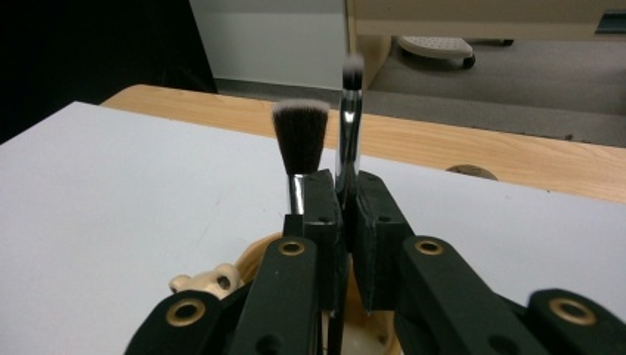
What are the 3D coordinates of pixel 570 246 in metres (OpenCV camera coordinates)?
(0.170, 0.045, 0.209)

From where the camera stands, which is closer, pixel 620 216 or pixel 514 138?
pixel 620 216

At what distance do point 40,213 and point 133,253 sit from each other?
5.19 inches

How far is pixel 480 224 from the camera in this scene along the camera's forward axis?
0.757 feet

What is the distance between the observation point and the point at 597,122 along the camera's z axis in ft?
3.956

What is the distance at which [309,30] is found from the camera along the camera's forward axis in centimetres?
132.3

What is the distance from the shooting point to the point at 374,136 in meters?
0.349

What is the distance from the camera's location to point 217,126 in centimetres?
40.8

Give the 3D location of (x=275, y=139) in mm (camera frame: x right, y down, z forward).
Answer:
(-39, -40, 340)

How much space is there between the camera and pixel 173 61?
134.7cm

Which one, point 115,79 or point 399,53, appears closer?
point 115,79

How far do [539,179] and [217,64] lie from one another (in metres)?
1.585

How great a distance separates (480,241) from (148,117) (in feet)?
1.317

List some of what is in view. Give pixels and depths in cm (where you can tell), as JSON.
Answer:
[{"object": "wide black-bristled brush", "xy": [300, 136], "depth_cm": 11.3}, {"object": "thin brush", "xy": [349, 126]}, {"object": "holder", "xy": [254, 256]}]

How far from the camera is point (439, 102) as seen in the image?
1427 millimetres

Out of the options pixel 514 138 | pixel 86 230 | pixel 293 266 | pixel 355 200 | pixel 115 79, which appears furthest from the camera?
pixel 115 79

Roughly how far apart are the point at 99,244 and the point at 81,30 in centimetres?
110.9

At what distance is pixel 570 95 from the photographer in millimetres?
1342
